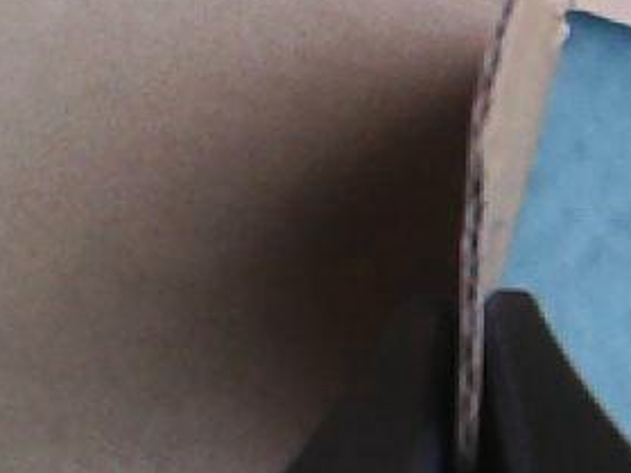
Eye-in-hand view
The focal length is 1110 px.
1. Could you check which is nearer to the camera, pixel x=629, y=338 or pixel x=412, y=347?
Pixel x=412, y=347, I think.
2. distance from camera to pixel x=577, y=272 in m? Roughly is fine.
0.21 m, roughly.
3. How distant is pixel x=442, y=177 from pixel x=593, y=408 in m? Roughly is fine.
Roughly 0.11 m in a straight line.
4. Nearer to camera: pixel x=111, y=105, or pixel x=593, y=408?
Closer: pixel x=593, y=408
